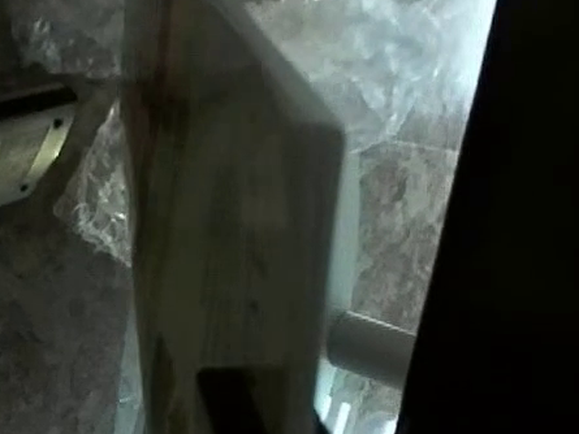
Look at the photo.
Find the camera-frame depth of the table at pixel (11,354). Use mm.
372 millimetres
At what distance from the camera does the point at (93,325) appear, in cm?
40.8 centimetres
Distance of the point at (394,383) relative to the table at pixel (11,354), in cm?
24.4 centimetres
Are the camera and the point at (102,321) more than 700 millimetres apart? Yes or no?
no
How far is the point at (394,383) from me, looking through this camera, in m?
0.545 metres
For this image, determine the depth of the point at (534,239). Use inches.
16.2 inches
